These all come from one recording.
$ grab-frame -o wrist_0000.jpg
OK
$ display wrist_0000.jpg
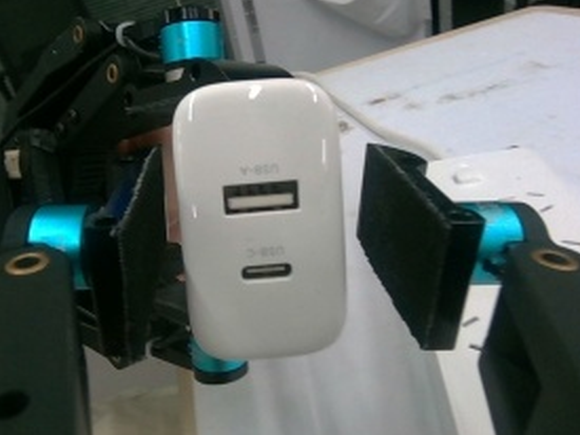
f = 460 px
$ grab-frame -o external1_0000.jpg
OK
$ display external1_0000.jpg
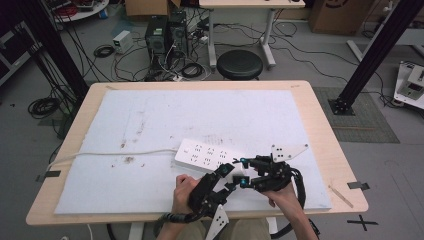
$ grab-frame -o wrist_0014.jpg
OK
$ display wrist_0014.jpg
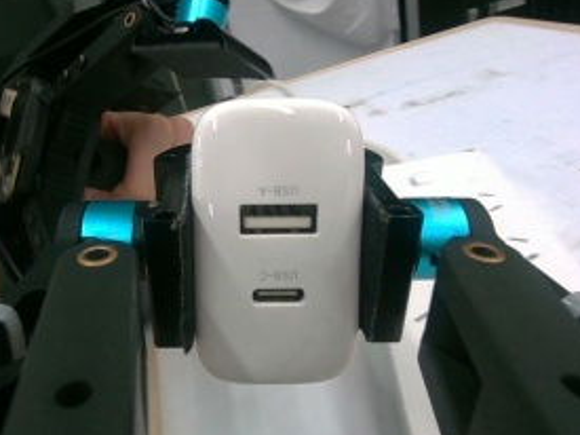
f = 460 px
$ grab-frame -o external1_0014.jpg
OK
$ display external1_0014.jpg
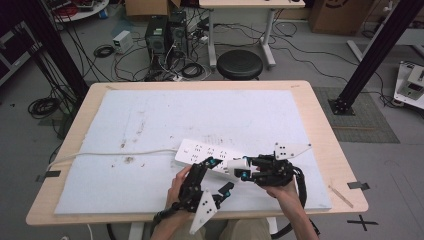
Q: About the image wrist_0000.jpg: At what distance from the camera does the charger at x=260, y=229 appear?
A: 3.4 inches, roughly.
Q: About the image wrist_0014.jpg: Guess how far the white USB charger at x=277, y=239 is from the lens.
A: The white USB charger at x=277, y=239 sits about 3.8 inches away.
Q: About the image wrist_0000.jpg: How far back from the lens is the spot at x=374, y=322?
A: Roughly 9.6 inches.
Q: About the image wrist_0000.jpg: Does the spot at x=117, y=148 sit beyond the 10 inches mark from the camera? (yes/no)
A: No.
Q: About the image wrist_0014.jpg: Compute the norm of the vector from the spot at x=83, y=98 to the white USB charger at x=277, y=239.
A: Around 4.3 inches.
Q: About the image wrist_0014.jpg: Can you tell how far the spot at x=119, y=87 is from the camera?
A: Estimated at 6.2 inches.
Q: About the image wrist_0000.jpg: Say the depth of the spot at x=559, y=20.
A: Roughly 23.2 inches.
